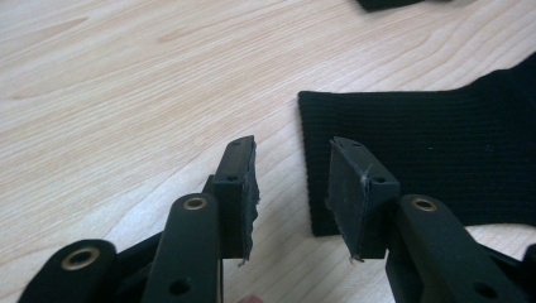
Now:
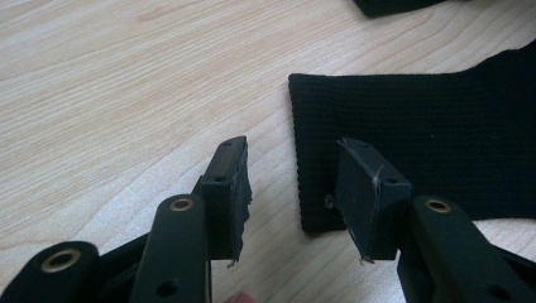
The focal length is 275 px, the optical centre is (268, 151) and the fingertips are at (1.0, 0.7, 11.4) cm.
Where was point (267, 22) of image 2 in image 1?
[276, 43]
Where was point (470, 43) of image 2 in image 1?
[464, 63]
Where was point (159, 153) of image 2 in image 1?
[180, 163]
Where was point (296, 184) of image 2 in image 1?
[306, 192]
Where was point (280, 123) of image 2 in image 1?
[290, 136]
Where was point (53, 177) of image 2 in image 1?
[82, 185]
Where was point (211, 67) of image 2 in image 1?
[226, 84]
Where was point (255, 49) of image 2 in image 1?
[266, 68]
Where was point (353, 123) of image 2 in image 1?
[357, 136]
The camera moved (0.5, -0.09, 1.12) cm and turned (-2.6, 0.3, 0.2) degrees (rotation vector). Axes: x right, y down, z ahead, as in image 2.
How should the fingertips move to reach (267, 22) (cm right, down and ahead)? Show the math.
In image 1: (276, 43)
Lens distortion: small
Without the rotation = (276, 43) rotated by (2.6, -0.3, -0.2) degrees = (274, 28)
Parallax in x = 274 - 267 = 7 px, too small to triangulate
Depth ~ 16.3 cm
Right of the camera = (x - centre x) * depth / focal length = (267 - 268) * 16.3 / 275 = -0.1 cm
Down from the camera = (y - centre y) * depth / focal length = (22 - 151) * 16.3 / 275 = -7.6 cm
Offset = (right, down, depth) - fingertips = (-0.1, -7.6, 16.3) - (1.0, 0.7, 11.4) = (-1.1, -8.3, 4.9) cm
Would closing now pinch that exact spot? no
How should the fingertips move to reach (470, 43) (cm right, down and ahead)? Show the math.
In image 1: (464, 63)
Lens distortion: small
Without the rotation = (464, 63) rotated by (2.6, -0.3, -0.2) degrees = (465, 49)
Parallax in y = 49 - 43 = 6 px, too small to triangulate
Depth ~ 15.1 cm
Right of the camera ~ 11.3 cm
Down from the camera ~ -6.0 cm
Offset = (right, down, depth) - fingertips = (11.3, -6.0, 15.1) - (1.0, 0.7, 11.4) = (10.3, -6.7, 3.7) cm
Would closing now pinch that exact spot? no
